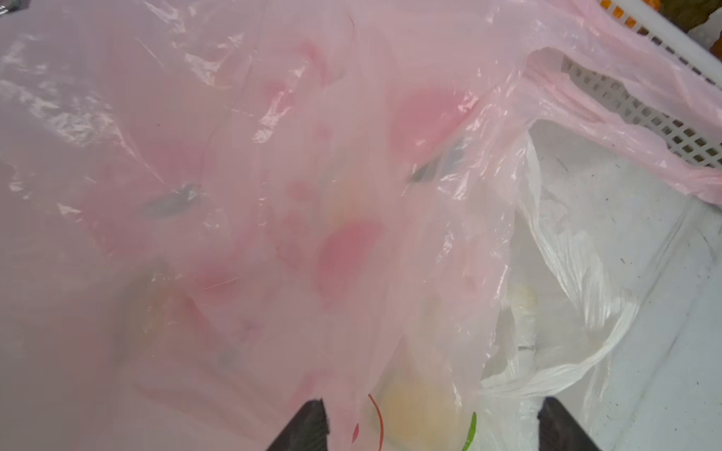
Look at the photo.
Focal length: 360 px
Estimate how far from the lens the spot at (132,297) is. Use cm. Return JSON.
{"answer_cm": 23.4}

Let me check the distance from the spot at (582,303) to the spot at (206,445). Use cm. Return JSON.
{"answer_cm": 20.9}

How far away from the viewer does the spot at (206,445) sit? Use cm. Return JSON.
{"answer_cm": 21.5}

Need to know if the spot at (412,449) is further from the camera than the spot at (582,303). Return JSON.
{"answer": true}

